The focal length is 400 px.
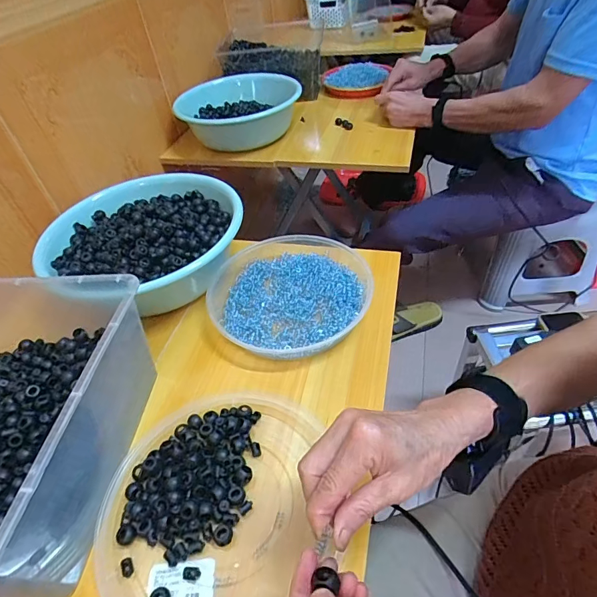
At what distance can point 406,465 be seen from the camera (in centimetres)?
26.9

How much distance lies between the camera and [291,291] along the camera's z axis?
1.907ft

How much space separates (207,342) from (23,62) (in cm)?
52.3

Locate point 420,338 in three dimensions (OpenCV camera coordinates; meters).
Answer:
(0.336, 0.109, 1.100)

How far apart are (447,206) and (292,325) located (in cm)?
56.9

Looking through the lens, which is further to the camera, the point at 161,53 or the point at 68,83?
the point at 161,53

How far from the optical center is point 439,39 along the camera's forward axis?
56.15 inches

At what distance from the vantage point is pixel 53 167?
2.257ft

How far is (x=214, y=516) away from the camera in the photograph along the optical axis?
1.239 ft

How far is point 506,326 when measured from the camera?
0.742m

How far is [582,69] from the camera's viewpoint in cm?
66.5

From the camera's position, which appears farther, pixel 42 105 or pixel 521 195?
pixel 521 195

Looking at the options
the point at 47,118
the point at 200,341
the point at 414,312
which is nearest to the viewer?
the point at 200,341

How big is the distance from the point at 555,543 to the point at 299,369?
293mm

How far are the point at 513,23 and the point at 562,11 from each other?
0.649 feet

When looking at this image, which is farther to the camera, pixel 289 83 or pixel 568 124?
pixel 289 83

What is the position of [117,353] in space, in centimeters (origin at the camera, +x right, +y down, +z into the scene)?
(-19.8, 6.0, 43.7)

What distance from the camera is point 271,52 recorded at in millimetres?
1057

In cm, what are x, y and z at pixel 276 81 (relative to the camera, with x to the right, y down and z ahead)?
(-5.2, -51.7, 95.1)

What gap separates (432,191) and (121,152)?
50.31 inches

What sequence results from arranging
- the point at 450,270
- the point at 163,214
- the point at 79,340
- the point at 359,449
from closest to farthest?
the point at 359,449 < the point at 79,340 < the point at 163,214 < the point at 450,270

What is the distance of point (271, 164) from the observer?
0.894m

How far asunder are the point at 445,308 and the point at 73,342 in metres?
0.968
